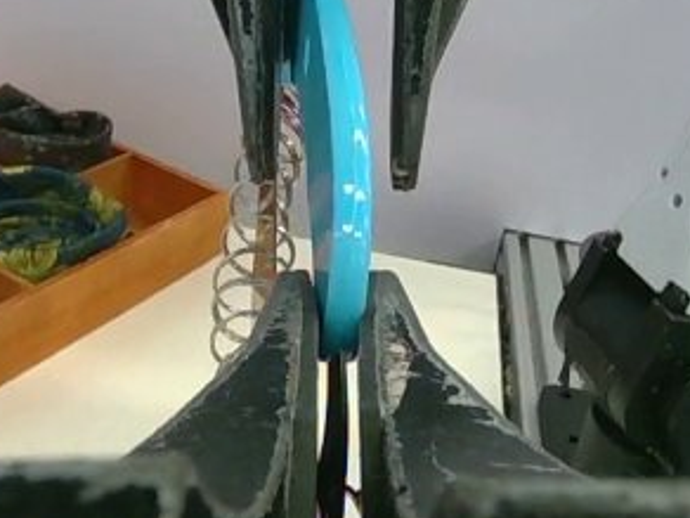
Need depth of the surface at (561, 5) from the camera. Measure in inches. about 26.2 inches
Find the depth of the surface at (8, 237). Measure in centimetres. about 54.3 centimetres
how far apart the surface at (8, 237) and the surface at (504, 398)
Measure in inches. about 12.4 inches
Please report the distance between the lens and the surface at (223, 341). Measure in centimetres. about 57.4 centimetres
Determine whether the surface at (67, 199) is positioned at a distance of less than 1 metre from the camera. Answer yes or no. yes
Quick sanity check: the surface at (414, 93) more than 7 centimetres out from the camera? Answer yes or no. yes
